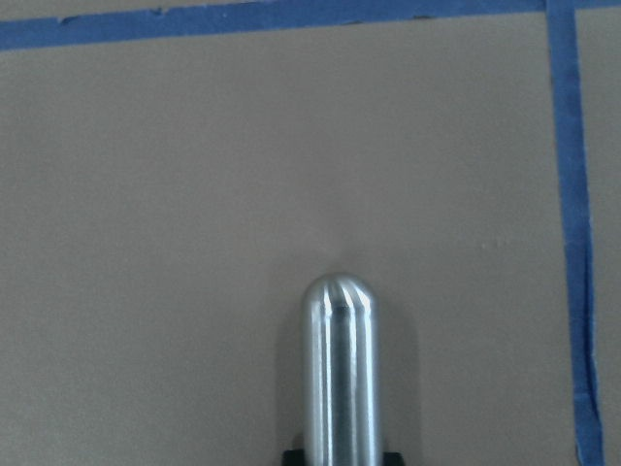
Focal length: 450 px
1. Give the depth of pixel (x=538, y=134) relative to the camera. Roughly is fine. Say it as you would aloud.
Six inches.
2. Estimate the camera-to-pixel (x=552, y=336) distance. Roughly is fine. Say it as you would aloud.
Six inches.
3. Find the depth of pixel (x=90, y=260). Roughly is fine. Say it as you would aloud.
Six inches.
